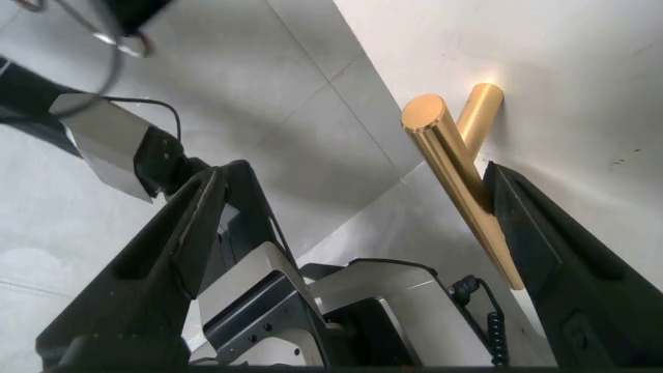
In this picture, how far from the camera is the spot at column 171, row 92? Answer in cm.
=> 61.5 cm
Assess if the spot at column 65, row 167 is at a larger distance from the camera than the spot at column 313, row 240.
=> no
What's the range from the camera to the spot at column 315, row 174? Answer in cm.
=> 83.7 cm
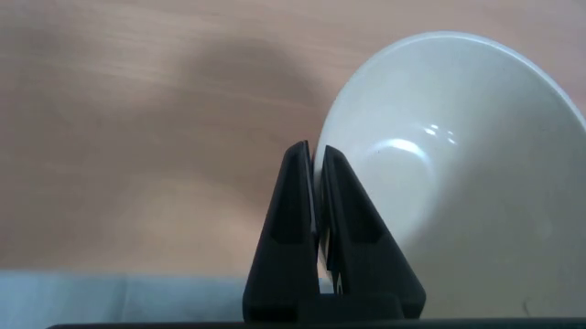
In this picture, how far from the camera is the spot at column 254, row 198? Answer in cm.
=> 21.6 cm
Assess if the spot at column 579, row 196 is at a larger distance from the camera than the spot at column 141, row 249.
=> no
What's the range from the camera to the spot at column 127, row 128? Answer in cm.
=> 21.0 cm
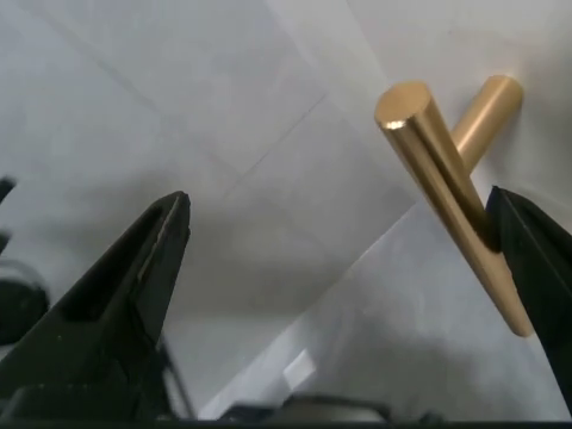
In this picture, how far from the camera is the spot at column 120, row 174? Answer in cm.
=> 58.8 cm
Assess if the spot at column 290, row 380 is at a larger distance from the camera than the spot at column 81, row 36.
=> yes
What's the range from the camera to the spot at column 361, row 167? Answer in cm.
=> 73.0 cm
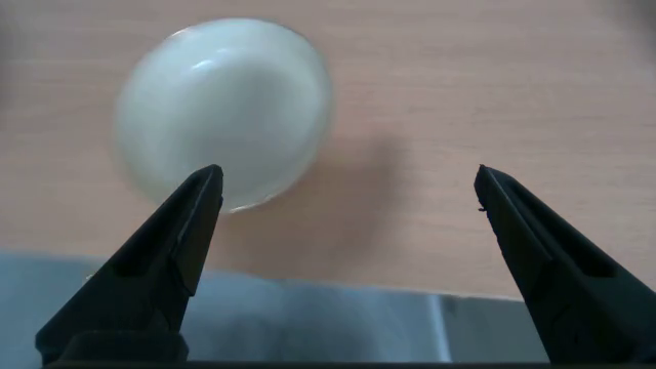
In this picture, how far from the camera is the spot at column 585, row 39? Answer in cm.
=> 25.0 cm
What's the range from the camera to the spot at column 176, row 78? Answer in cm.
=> 25.0 cm
